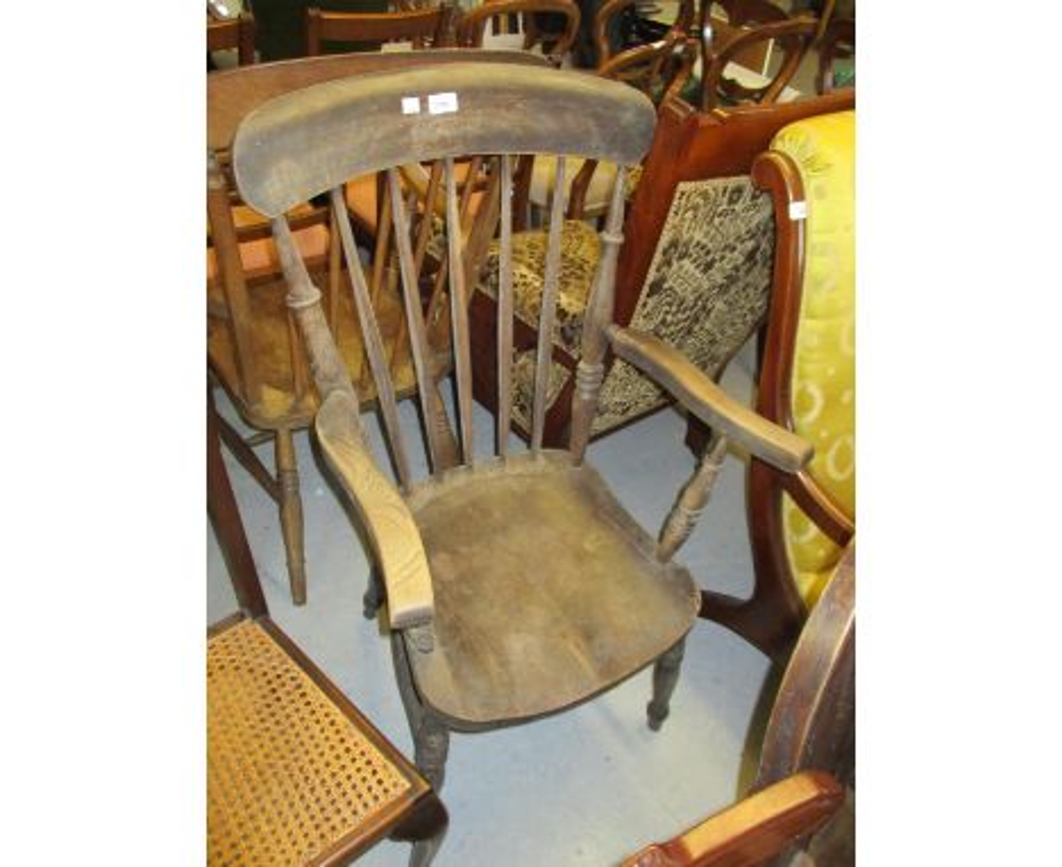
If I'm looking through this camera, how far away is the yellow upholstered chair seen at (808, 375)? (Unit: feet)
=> 5.1
